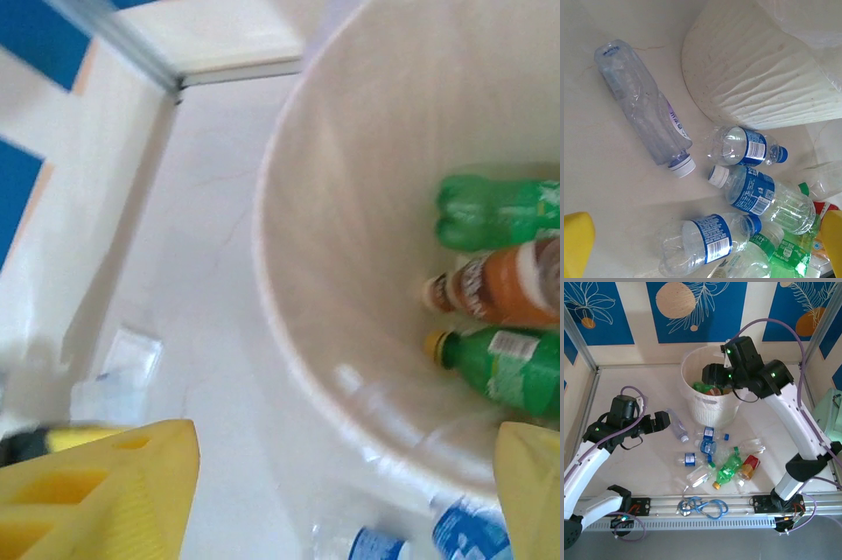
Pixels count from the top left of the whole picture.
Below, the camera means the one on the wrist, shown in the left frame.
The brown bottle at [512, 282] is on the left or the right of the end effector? Right.
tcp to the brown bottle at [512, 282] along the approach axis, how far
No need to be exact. About 8 in.
